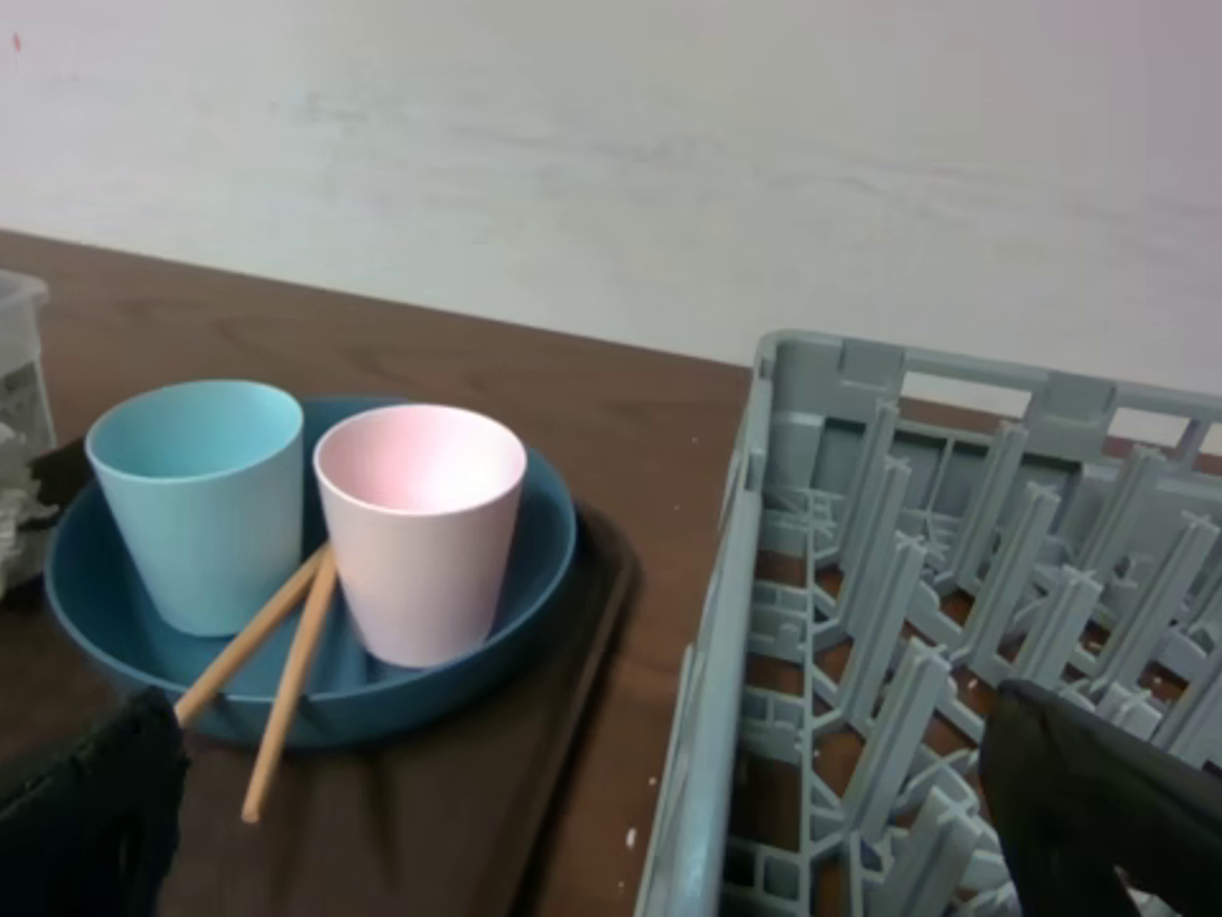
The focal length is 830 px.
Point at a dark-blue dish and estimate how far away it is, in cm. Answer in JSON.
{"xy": [370, 699], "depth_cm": 26.6}
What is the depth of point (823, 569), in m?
0.40
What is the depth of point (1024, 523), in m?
0.31
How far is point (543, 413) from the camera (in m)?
0.52
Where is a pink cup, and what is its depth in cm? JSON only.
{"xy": [421, 462], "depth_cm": 32.7}
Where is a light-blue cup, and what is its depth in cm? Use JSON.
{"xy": [194, 447], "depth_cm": 33.2}
